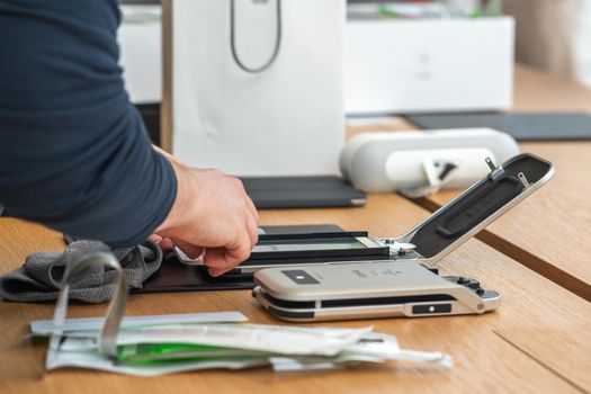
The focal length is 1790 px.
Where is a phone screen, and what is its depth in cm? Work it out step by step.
Location: (307, 245)
Edge pixels: (252, 249), (363, 243)
Apparent span = √((363 - 252)² + (249 - 243)²) = 111 px
Real span ≈ 11.8 cm
Distance = focal length · real span / apparent span = 1790 · 11.8 / 111 = 190.3 cm
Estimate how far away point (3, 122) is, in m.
1.57
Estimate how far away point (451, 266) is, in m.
1.96
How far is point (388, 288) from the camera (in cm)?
176.2
